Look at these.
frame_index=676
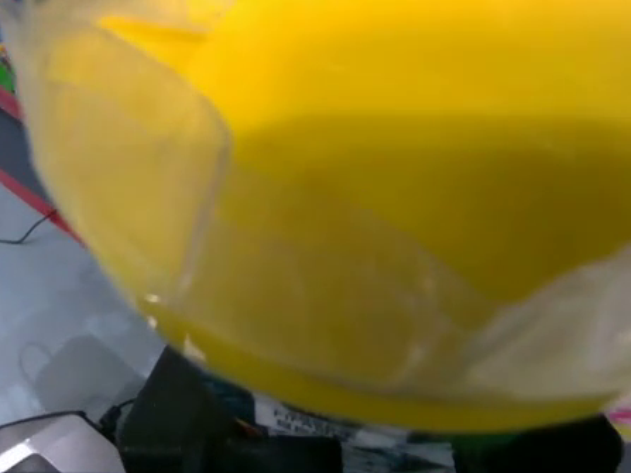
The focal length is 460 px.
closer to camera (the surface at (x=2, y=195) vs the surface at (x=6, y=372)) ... The surface at (x=6, y=372).
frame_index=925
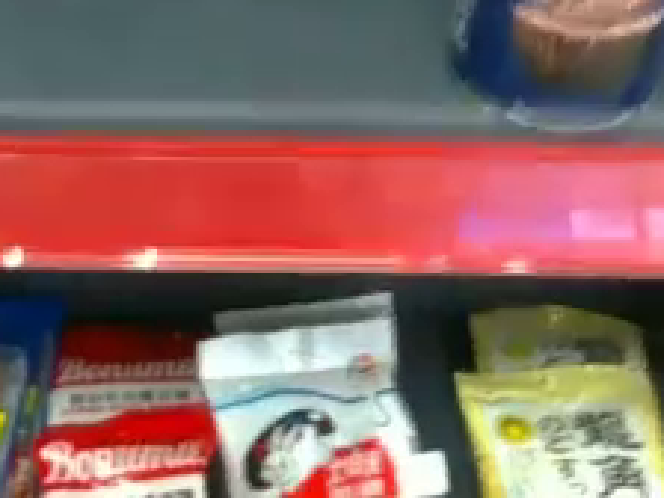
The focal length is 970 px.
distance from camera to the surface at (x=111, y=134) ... 28.6 centimetres.
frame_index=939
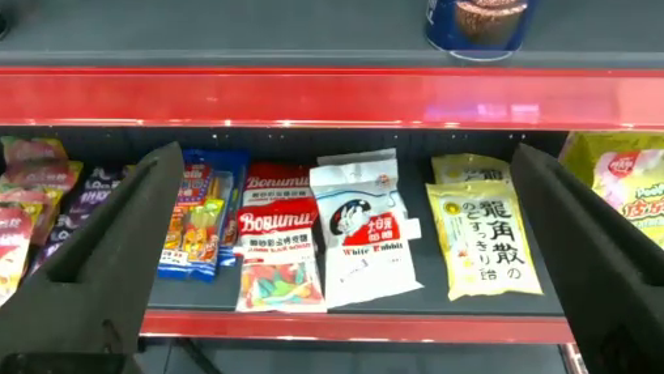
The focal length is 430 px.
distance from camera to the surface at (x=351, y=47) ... 28.2 centimetres.
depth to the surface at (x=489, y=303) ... 61.7 centimetres.
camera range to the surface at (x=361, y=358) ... 93.9 centimetres.
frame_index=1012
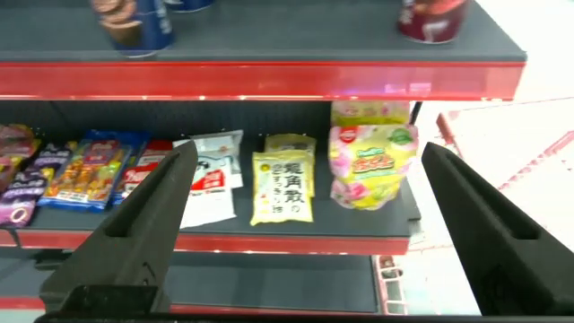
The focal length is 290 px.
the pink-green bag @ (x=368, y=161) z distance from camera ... 57.4 centimetres.
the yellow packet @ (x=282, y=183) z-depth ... 67.5 centimetres.
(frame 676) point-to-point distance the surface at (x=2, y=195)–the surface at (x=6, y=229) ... 11.3 centimetres.
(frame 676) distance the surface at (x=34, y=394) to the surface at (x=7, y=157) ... 63.1 centimetres.
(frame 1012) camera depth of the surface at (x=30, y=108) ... 77.6 centimetres.
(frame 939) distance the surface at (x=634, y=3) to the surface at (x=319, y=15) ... 23.1 centimetres.
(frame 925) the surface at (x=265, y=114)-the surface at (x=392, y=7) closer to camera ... The surface at (x=265, y=114).
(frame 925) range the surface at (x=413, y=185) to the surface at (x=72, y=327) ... 52.3 centimetres.
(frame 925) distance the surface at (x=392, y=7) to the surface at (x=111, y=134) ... 11.3 centimetres.
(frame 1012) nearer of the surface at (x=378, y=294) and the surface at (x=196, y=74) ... The surface at (x=196, y=74).
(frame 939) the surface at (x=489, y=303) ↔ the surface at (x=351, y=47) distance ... 46.9 centimetres.
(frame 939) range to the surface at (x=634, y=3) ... 32.2 centimetres.
